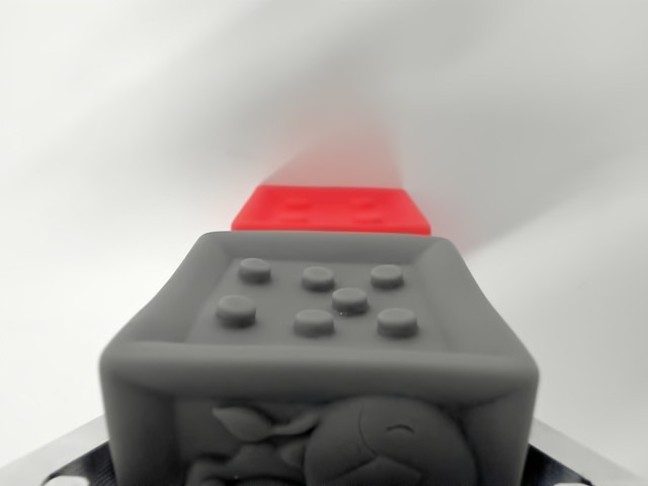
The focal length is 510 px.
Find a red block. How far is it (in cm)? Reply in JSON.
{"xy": [368, 210], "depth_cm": 16.4}
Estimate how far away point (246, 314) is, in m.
0.078
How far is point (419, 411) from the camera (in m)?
0.070
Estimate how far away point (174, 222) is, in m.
0.194
